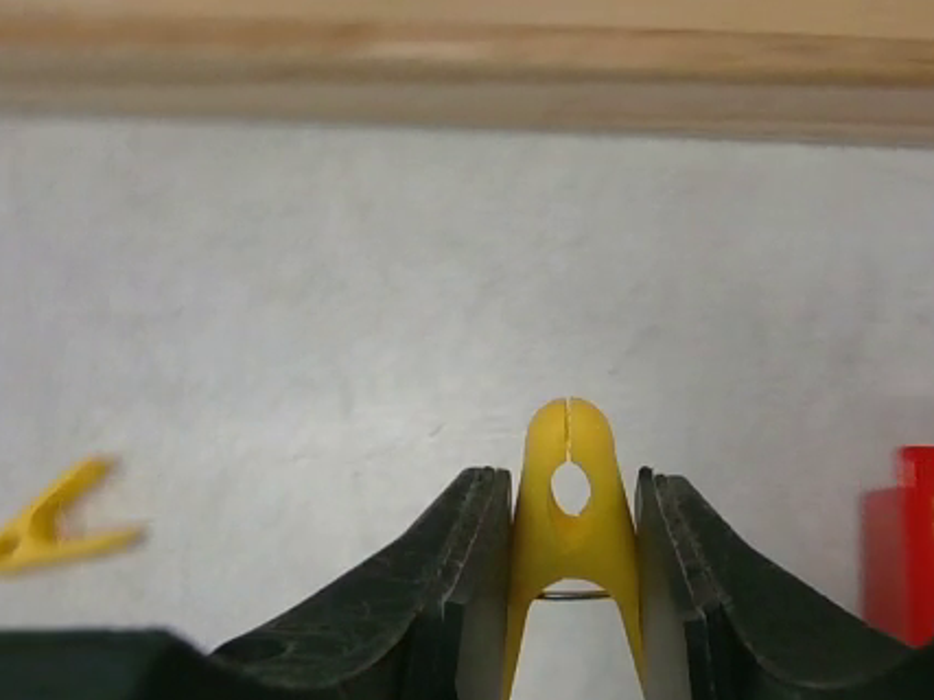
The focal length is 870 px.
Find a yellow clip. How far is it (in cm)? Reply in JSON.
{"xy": [589, 547], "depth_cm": 12.6}
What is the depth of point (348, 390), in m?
0.330
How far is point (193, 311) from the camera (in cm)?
33.8
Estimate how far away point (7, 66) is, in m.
0.316
